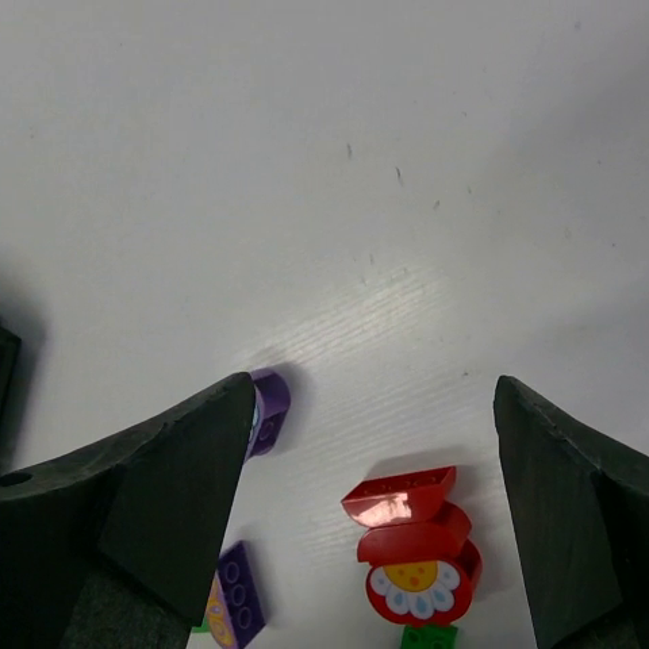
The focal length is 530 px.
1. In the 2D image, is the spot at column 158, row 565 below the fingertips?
yes
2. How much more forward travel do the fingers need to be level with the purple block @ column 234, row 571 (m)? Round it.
0.02 metres
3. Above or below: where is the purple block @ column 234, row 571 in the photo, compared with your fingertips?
below
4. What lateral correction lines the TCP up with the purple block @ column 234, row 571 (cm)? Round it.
10 centimetres to the left
